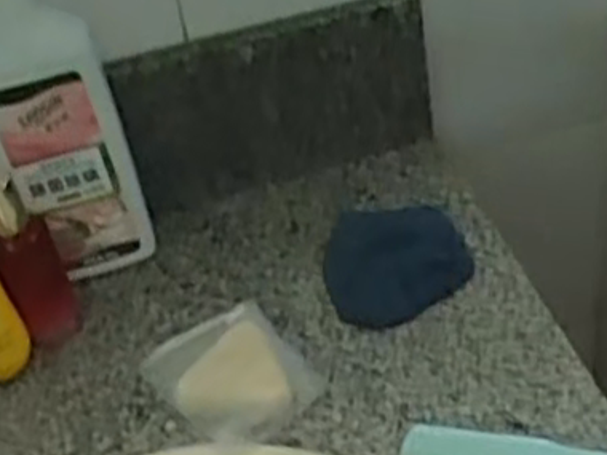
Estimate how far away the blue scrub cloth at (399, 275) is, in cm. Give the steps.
Endpoints: (322, 267), (475, 267)
True size ≈ 12.4 cm
Size in the image = 475 − 322 = 153 px
Focal length ≈ 1040 px
Distance = focal length × true size / size in the image = 1040 × 12.4 / 153 = 84.3 cm
